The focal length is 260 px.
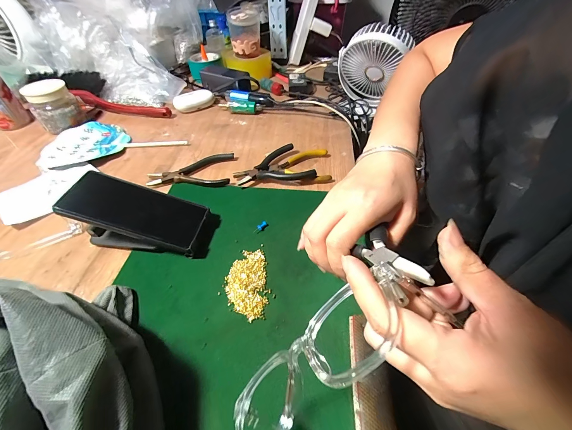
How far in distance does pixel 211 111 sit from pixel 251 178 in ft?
0.942

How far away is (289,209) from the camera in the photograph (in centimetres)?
39.2

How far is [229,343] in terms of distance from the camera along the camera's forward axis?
269 mm

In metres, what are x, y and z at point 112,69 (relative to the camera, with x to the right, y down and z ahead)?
(-0.418, -0.351, 0.633)

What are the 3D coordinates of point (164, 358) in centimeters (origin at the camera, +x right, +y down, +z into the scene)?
(-12.1, 14.2, 26.0)

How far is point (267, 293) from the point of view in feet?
1.001

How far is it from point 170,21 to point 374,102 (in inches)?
24.44

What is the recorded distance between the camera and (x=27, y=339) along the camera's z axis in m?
0.171

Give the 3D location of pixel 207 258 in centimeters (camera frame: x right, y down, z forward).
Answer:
(-10.2, 5.6, 34.0)

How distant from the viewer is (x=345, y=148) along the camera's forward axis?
0.499 metres

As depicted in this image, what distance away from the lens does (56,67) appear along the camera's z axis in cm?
66.7

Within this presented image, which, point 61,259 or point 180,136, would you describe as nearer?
point 61,259

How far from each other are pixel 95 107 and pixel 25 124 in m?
0.148

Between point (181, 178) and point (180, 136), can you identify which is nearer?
point (181, 178)

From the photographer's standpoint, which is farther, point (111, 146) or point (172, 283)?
point (111, 146)

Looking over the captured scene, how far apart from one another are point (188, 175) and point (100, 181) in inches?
5.22

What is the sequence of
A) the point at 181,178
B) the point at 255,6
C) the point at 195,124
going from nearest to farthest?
the point at 181,178 < the point at 195,124 < the point at 255,6

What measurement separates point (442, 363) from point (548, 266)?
0.113 metres

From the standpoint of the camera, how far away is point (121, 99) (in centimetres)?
62.6

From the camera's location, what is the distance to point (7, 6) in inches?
24.54

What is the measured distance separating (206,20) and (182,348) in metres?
0.868

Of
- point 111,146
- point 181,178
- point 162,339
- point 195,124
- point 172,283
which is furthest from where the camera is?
point 195,124

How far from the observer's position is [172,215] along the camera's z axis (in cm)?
35.3
